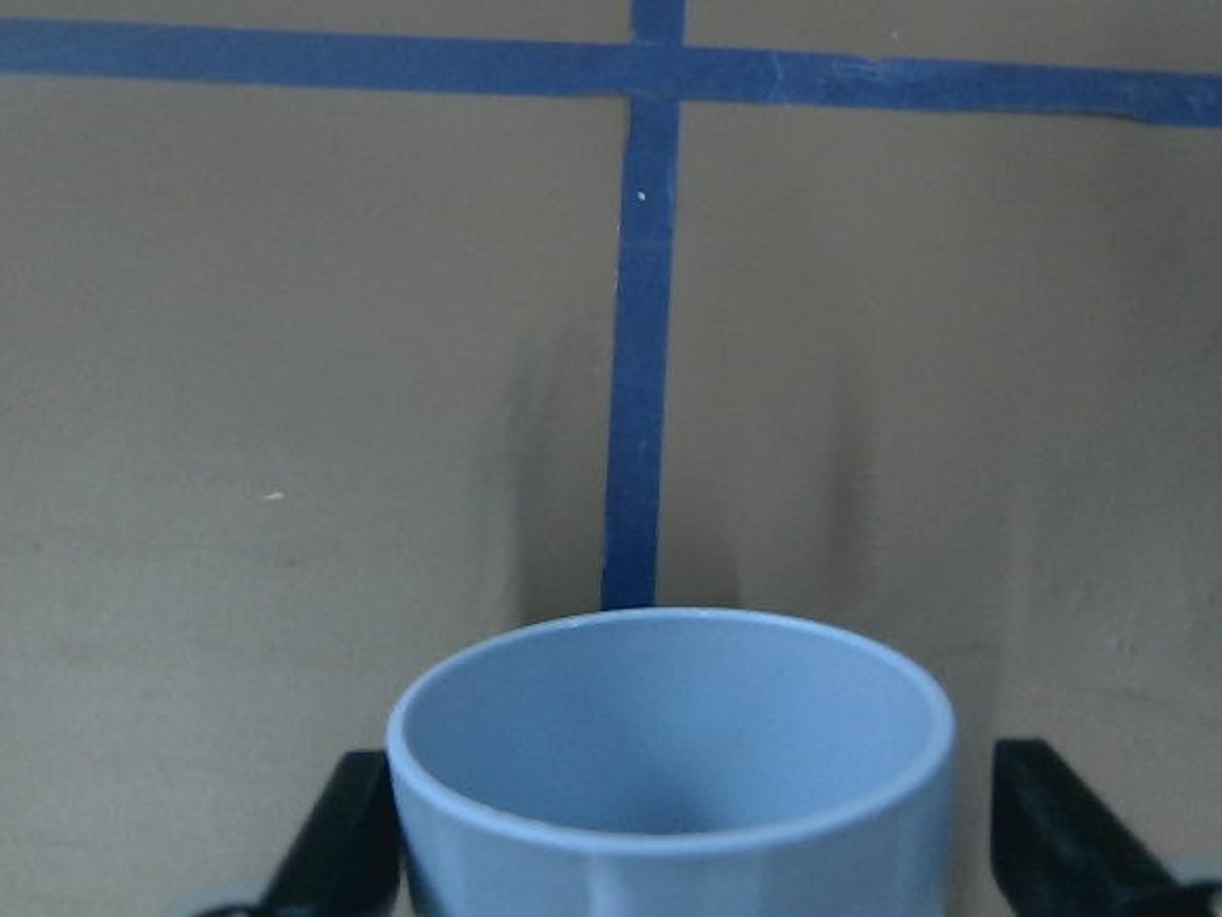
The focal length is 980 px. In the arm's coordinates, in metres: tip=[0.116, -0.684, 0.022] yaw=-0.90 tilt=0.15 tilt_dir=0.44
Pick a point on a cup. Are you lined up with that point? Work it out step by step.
Cup: pixel (645, 759)
Going straight down, the gripper lands at: (688, 766)
Error right in the image: about -0.007 m
Error up in the image: about -0.002 m
Image right, in the arm's axes = (cos(yaw), sin(yaw)) = (cos(-0.90), sin(-0.90)) = (0.622, -0.783)
Image up, in the arm's axes = (-sin(yaw), cos(yaw)) = (0.783, 0.622)
Move = error right * image right + error up * image up = -0.007 * (0.622, -0.783) + (-0.002) * (0.783, 0.622) = (-0.006, 0.004) m
Goal = tip + move = (0.116, -0.684) + (-0.006, 0.004) = (0.110, -0.680) m
Length of the move = sqrt((-0.006)^2 + 0.004^2) = 0.007 m
Lined up (within 0.02 m)? 0.007 < 0.02, so yes
